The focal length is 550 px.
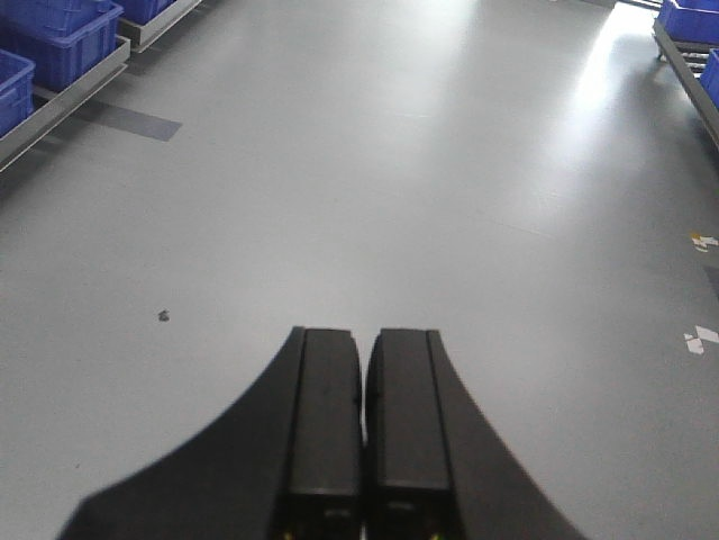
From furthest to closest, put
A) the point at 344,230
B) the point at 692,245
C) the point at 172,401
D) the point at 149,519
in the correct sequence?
the point at 692,245 > the point at 344,230 > the point at 172,401 > the point at 149,519

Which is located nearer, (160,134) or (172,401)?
(172,401)

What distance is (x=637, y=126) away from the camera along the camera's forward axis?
8.796 feet

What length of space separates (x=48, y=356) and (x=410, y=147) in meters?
1.403

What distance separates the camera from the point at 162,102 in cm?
211.8

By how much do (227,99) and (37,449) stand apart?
1.489 m

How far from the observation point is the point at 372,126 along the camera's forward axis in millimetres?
2158

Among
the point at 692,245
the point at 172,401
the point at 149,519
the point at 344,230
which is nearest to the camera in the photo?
the point at 149,519

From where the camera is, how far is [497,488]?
0.076 meters

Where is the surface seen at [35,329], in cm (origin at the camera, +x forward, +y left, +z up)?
(123.9, 68.9, -18.6)

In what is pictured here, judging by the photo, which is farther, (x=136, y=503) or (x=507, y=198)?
(x=507, y=198)

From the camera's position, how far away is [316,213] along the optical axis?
1.744m

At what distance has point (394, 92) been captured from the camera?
2415 mm

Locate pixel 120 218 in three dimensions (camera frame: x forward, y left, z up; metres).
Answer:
(1.605, 0.650, 0.076)

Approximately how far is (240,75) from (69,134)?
76.5 cm

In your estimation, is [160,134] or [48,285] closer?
[48,285]

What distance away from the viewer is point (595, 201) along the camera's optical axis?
2.043 m

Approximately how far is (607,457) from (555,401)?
158 mm

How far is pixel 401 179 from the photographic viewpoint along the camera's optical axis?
6.287 ft

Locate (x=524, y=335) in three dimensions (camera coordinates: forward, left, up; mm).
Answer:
(1476, -472, -240)

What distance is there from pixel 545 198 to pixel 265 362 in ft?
3.991

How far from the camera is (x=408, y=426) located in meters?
0.091

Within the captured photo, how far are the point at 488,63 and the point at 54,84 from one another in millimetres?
2081
